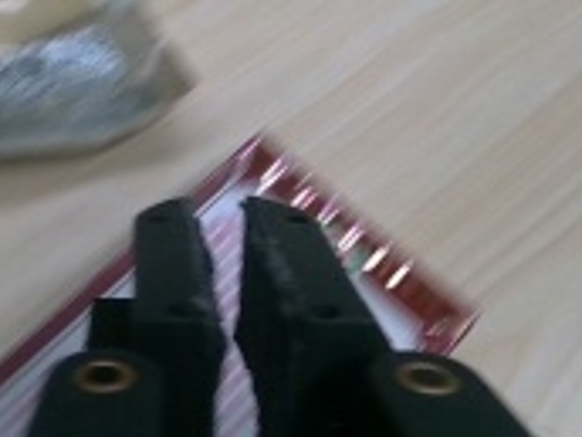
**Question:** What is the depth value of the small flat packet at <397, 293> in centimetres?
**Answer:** 18.2 centimetres.

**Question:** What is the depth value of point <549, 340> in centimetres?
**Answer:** 18.6 centimetres.

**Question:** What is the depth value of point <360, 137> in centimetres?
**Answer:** 19.9 centimetres.

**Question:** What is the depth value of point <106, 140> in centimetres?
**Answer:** 17.5 centimetres.

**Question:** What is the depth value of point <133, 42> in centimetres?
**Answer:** 18.4 centimetres.

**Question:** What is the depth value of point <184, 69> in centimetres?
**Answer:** 19.1 centimetres.

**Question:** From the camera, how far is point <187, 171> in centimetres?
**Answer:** 18.4 centimetres.

